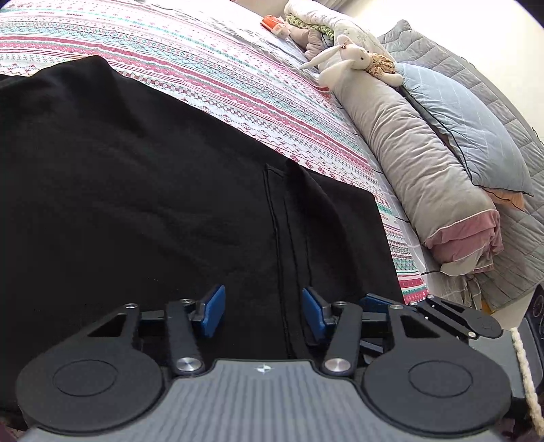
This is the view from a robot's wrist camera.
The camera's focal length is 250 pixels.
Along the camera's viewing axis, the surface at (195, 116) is 229 millimeters out.
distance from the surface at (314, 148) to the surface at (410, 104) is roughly 479 millimeters
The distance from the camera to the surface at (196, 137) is 219 millimeters.
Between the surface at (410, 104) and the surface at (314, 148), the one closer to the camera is the surface at (314, 148).
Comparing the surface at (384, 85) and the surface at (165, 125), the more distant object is the surface at (384, 85).
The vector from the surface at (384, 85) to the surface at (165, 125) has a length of 723 millimeters.
